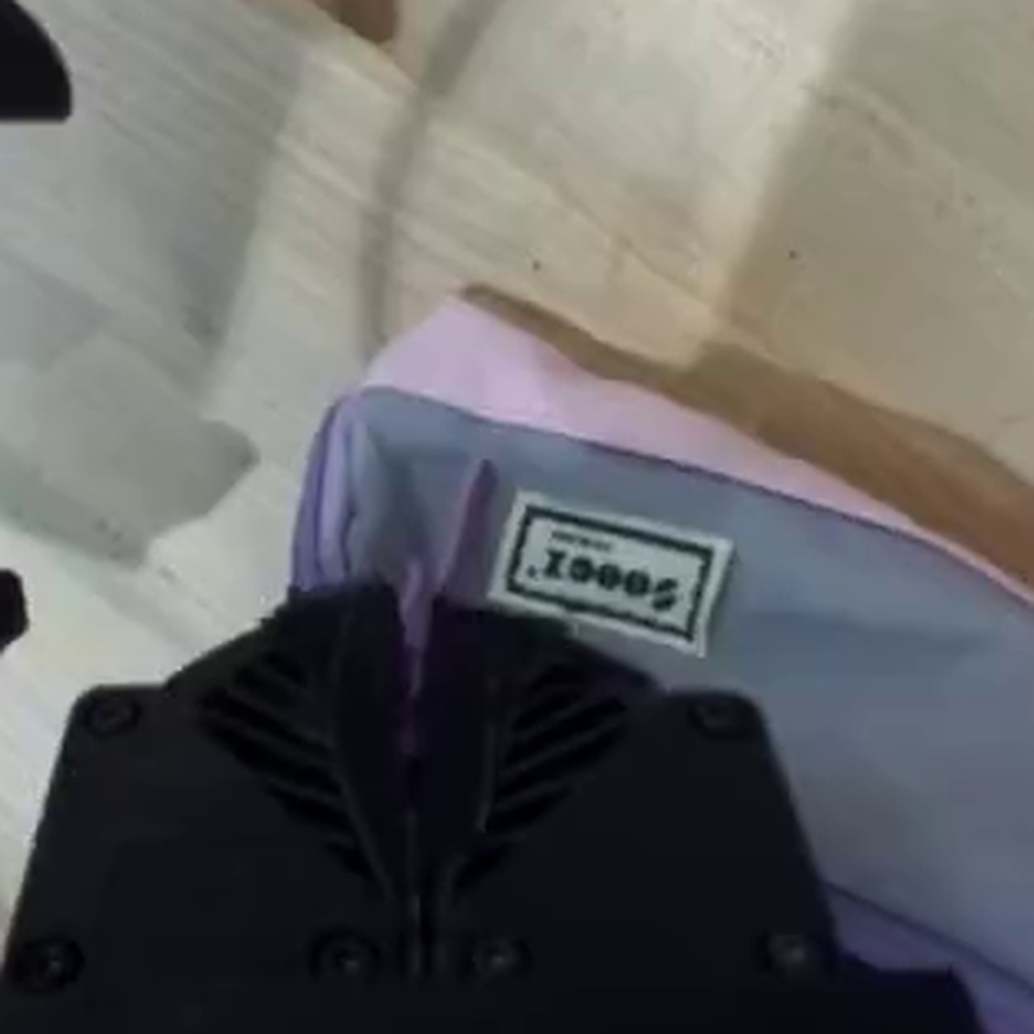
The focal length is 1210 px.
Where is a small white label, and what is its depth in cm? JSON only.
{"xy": [609, 576], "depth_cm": 20.5}
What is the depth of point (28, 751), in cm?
35.1
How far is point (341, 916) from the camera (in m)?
0.117
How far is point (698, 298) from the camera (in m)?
0.234
